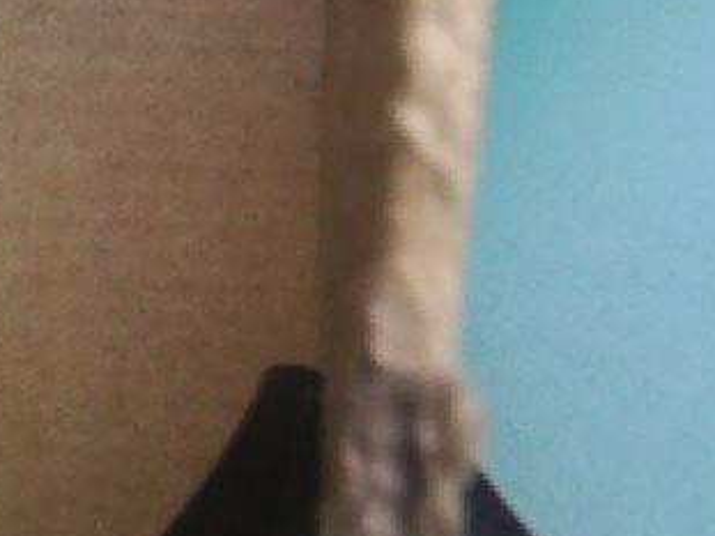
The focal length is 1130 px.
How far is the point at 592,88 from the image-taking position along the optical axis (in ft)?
1.337

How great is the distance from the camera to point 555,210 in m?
0.395

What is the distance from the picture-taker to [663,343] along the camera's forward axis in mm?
380

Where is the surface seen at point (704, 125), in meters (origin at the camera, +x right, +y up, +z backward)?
(0.122, 0.050, -0.401)

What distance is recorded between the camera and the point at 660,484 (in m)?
0.367

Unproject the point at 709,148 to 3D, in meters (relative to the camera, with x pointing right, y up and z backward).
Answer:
(0.123, 0.042, -0.398)

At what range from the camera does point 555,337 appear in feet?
1.254

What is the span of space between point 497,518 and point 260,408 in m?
0.027

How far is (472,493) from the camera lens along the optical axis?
3.78 inches

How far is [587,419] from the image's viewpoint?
14.73 inches

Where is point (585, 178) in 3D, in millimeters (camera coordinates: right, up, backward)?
(79, 31, -398)

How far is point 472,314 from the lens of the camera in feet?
1.266

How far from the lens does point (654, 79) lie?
0.407 meters
